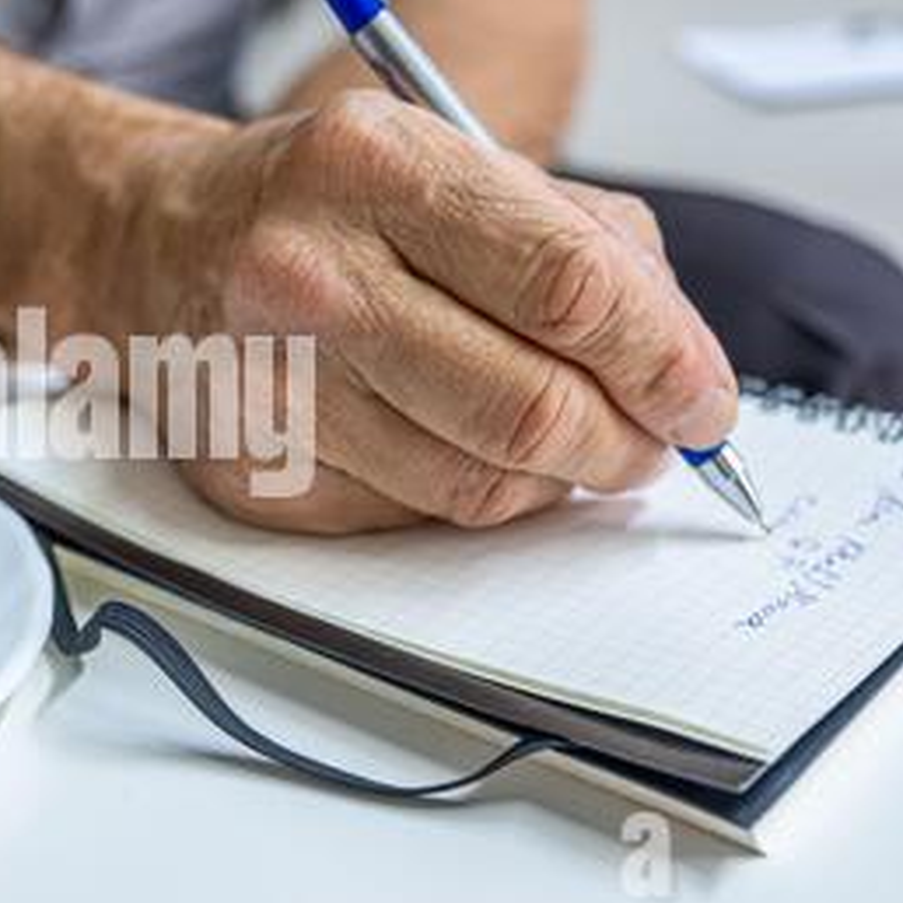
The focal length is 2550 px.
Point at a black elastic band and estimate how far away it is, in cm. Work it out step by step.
Location: (222, 708)
Edges: (54, 617), (474, 785)
Apparent span = sqrt((474 - 54)^2 + (785 - 617)^2) = 452 px
Actual span ≈ 8.3 cm
Depth = focal length * actual span / apparent span = 2550 * 8.3 / 452 = 46.8 cm
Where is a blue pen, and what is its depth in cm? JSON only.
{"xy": [453, 110], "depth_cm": 51.4}
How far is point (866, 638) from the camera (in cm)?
45.6
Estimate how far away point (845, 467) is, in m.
0.509
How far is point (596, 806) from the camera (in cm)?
44.2
